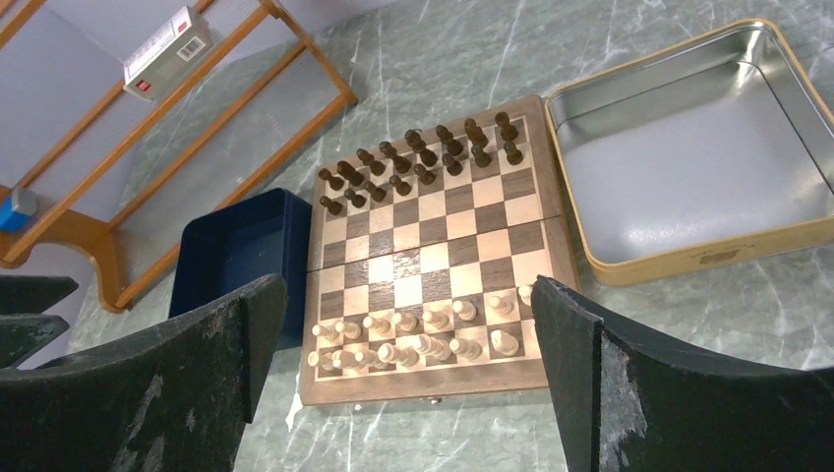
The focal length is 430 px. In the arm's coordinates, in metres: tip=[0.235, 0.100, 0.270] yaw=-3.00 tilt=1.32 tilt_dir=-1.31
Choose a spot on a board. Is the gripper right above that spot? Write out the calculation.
Board: at (442, 245)
Spot straight below the gripper: (550, 369)
Offset right in the image ≈ -0.088 m
Offset up in the image ≈ 0.121 m
Image right, in the arm's axes = (cos(yaw), sin(yaw)) = (cos(-3.00), sin(-3.00)) = (-0.990, -0.141)
Image up, in the arm's axes = (-sin(yaw), cos(yaw)) = (0.141, -0.990)
Move = offset right * image right + offset up * image up = -0.088 * (-0.990, -0.141) + 0.121 * (0.141, -0.990) = (0.104, -0.107) m
New position = tip + move = (0.235, 0.100) + (0.104, -0.107) = (0.339, -0.007) m
Distance to move = sqrt(0.104^2 + (-0.107)^2) = 0.149 m
Lined up (within 0.02 m)? 0.149 >= 0.02, so no
